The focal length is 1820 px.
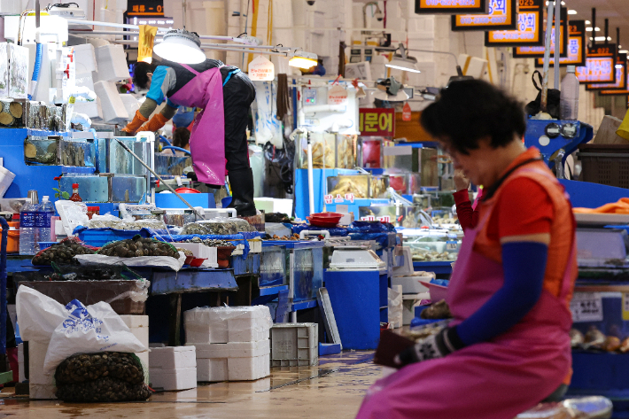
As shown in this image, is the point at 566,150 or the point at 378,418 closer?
the point at 378,418

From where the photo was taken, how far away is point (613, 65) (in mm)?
49687

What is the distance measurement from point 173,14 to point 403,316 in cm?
1603

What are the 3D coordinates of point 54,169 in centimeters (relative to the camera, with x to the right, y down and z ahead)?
(-233, -36, 1630)

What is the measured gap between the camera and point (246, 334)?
13.5 meters

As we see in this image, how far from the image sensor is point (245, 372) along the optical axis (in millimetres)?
13555

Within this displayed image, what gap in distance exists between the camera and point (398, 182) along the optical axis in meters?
42.2

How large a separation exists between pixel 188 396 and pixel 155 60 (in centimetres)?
699

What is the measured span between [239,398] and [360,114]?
32292mm

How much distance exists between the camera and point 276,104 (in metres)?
33.2

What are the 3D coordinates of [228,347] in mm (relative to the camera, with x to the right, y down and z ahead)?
(-642, 1028, 13555)

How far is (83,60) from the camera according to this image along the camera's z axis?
25.3 metres

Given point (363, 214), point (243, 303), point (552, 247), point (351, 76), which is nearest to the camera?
point (552, 247)

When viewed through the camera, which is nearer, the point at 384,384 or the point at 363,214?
the point at 384,384

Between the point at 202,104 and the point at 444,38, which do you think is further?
the point at 444,38

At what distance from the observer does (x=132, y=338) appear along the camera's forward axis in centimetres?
1146

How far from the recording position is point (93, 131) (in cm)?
1808

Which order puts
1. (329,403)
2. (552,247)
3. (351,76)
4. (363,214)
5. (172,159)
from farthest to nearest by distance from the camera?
(351,76) → (363,214) → (172,159) → (329,403) → (552,247)

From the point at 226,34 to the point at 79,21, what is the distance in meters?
15.3

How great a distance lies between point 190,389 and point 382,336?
25.9 feet

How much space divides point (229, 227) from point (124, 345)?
12.2 feet

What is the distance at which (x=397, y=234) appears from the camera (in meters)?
22.9

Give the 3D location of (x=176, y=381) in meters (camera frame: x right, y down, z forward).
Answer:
(-0.94, 1.17, 12.43)
